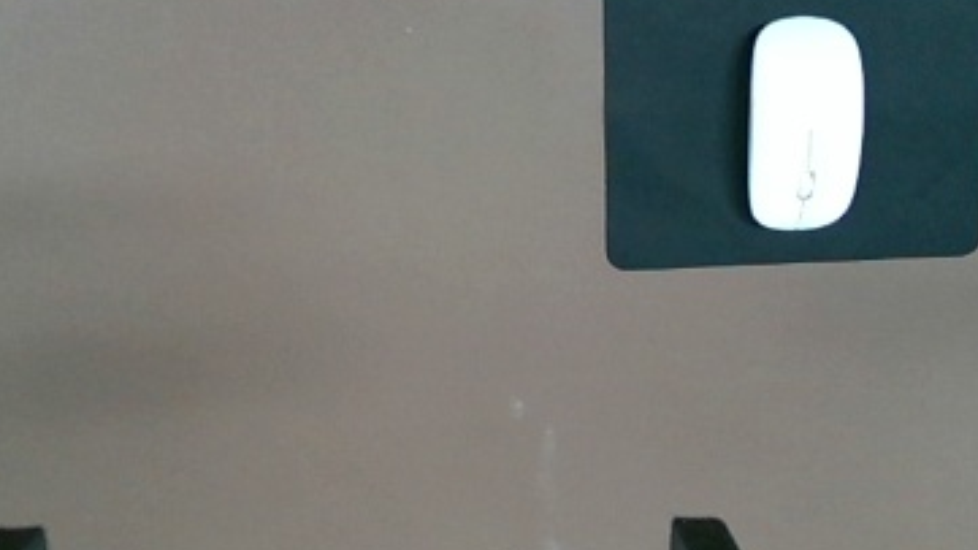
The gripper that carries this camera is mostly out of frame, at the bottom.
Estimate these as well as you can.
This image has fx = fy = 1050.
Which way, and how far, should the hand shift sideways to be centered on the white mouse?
20.3 centimeters right
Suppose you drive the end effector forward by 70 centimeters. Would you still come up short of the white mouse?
No
